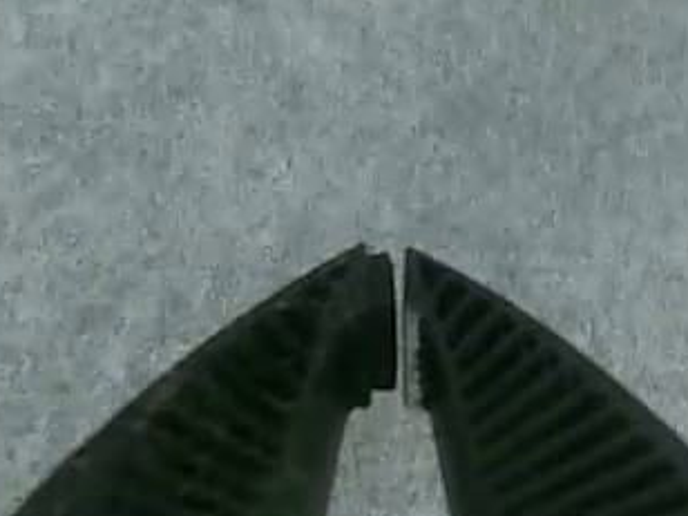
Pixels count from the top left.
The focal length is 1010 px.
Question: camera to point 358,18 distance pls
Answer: 29.8 cm

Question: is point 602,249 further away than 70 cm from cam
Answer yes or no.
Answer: no

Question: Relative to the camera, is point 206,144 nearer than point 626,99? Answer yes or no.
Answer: yes

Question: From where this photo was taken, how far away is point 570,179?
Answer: 32.5 cm

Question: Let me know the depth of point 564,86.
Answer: 32.2 cm

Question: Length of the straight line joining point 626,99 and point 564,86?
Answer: 2.5 cm

